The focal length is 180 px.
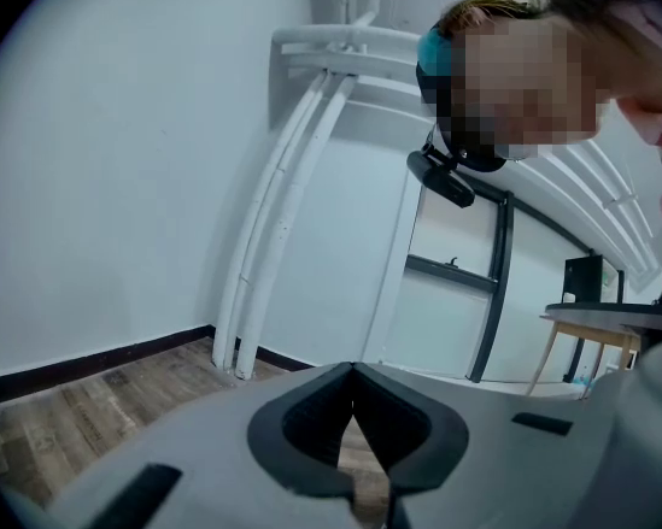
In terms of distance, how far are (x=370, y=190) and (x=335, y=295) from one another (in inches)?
25.83

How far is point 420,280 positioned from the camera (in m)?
1.253

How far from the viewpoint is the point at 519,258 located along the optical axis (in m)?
1.131

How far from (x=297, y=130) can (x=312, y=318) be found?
1072mm

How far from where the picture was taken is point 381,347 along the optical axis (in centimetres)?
93.5

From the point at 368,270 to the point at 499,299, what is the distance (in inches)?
44.69

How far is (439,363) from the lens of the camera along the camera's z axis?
1.171 metres

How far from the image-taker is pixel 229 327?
0.841 m

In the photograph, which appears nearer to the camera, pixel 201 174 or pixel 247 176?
pixel 201 174

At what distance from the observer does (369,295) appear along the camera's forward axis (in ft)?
3.219

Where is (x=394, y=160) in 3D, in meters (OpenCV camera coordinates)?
(0.395, -0.674, 1.042)

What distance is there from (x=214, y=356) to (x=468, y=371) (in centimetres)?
182.4

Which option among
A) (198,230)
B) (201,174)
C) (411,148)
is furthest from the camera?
(411,148)

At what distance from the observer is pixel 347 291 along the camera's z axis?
0.999m

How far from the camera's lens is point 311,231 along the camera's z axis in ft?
3.470

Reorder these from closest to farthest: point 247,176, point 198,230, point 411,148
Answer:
point 198,230 → point 411,148 → point 247,176

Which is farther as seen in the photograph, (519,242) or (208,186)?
(519,242)

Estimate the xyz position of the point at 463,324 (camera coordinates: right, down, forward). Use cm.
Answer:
(104.0, 47.3, 116.9)

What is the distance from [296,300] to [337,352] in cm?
38.1

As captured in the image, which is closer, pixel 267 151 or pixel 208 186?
pixel 208 186

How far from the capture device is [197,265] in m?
0.935

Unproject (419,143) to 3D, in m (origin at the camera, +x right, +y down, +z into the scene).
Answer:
(0.577, -0.836, 1.034)

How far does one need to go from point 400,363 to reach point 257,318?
1.089 metres
